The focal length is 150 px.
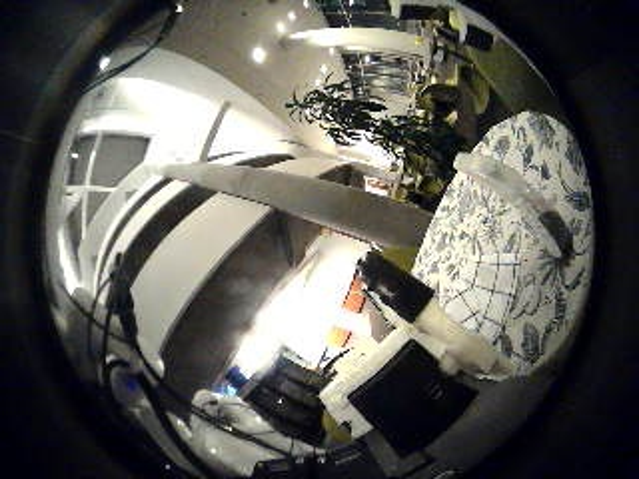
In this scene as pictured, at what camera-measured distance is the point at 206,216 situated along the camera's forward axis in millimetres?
2177

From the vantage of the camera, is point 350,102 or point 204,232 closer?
point 350,102

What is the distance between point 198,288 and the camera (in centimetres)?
140.1

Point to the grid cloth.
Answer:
(470,300)

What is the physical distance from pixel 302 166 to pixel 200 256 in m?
3.447

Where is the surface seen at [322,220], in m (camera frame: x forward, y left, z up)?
(2.094, -0.066, 0.219)

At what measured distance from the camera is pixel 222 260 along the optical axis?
1685 millimetres

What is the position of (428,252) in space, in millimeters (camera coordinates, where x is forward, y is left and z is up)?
(615, -518, -76)

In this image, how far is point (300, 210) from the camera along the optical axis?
214.4 cm

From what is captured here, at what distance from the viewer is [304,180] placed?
2120mm

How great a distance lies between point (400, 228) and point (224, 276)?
229.3 centimetres

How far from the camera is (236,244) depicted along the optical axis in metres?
1.861

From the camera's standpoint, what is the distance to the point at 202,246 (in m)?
1.754

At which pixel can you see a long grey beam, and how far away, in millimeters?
(280, 190), 2205 millimeters

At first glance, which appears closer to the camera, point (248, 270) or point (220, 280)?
point (220, 280)

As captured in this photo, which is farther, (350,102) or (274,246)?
(274,246)

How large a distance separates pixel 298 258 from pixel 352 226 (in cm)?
200.8

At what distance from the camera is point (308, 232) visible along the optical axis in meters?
3.650

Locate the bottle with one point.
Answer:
[524, 194]

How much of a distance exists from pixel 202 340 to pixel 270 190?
8.112ft
